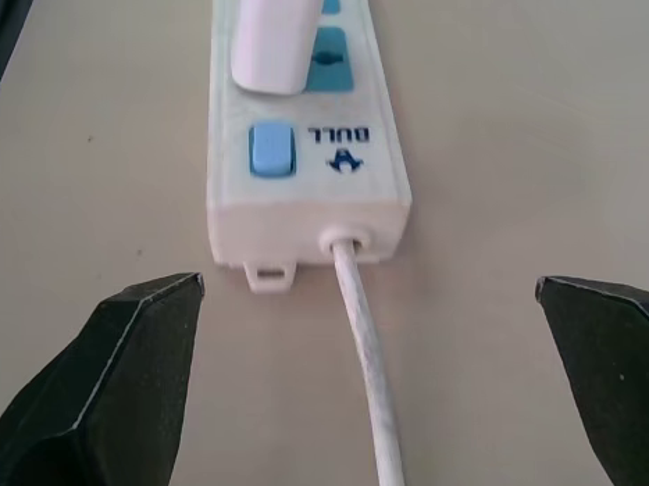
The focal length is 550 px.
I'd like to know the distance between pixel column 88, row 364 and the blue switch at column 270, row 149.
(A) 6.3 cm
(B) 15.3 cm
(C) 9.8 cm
C

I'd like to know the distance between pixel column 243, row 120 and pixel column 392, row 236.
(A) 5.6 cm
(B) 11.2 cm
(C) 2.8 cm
A

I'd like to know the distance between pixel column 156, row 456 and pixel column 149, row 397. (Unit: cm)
0.8 cm

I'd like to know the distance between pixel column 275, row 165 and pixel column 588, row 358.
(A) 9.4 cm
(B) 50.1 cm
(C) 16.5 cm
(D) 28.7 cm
A

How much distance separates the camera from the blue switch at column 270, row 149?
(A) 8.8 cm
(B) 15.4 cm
B

